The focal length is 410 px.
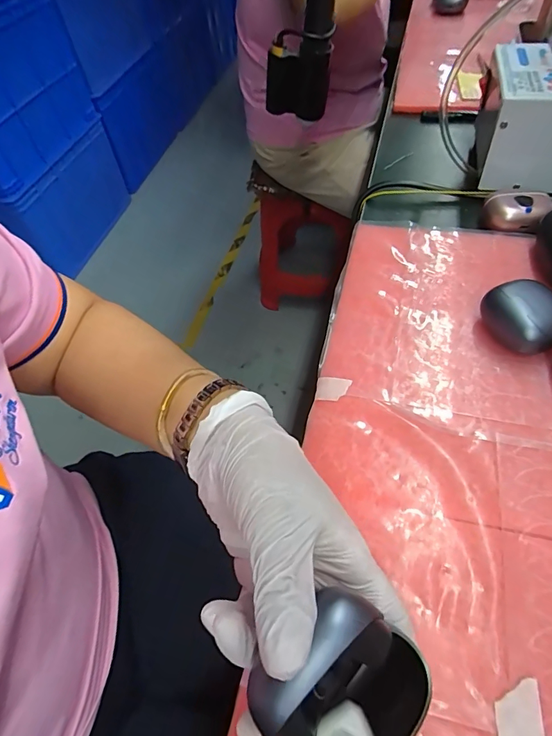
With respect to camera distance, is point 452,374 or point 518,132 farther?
point 518,132

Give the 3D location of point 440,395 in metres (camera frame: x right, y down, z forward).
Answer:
(0.112, 0.019, 0.269)

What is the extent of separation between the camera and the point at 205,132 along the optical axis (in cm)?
199.5

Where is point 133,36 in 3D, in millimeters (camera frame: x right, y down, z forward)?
(-517, -1218, 1549)

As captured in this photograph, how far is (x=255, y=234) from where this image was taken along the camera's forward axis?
1.550 meters

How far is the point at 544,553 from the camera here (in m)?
0.206

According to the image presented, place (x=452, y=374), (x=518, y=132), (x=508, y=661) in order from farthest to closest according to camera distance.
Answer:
(x=518, y=132) → (x=452, y=374) → (x=508, y=661)

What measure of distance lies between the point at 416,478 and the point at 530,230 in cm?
25.8

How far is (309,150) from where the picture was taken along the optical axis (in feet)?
2.949

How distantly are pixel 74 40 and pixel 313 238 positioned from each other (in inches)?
37.82

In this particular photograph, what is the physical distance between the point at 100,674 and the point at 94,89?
65.57 inches

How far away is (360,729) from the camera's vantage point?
0.503ft

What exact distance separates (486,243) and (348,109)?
678mm

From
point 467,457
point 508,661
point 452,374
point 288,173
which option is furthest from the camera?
point 288,173

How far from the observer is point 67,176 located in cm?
143.7

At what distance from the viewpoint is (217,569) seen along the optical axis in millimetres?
338

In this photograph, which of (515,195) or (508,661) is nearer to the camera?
(508,661)

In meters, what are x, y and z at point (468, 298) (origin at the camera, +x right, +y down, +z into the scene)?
(0.154, -0.055, 0.318)

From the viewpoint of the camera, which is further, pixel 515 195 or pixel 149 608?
pixel 515 195

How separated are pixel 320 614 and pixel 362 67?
96.0 cm

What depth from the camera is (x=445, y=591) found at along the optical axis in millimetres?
204

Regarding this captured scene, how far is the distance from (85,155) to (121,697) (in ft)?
5.283

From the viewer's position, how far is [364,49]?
2.545ft
